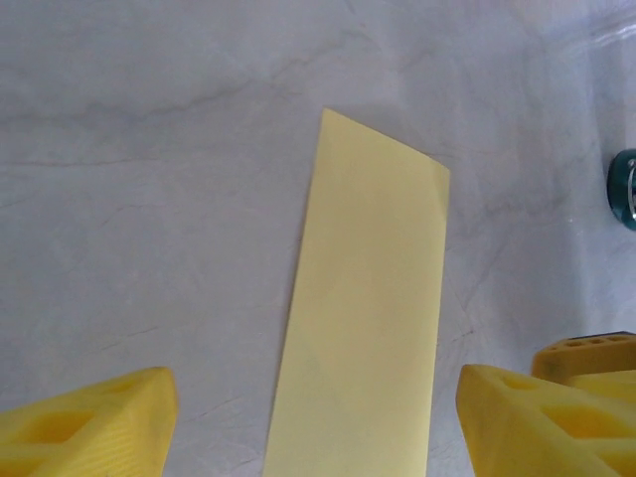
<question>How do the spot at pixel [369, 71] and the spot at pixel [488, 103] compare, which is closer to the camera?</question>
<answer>The spot at pixel [369, 71].</answer>
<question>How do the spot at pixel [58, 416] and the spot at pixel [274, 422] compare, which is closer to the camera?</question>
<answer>The spot at pixel [58, 416].</answer>
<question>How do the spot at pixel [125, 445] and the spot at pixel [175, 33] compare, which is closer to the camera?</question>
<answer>The spot at pixel [125, 445].</answer>
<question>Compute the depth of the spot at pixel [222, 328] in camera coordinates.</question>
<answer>Roughly 5.7 inches from the viewpoint.</answer>
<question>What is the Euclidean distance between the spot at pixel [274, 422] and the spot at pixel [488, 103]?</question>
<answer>Somewhere around 9.7 inches.</answer>
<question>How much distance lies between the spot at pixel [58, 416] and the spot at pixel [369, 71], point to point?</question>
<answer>I'd say 7.4 inches.</answer>
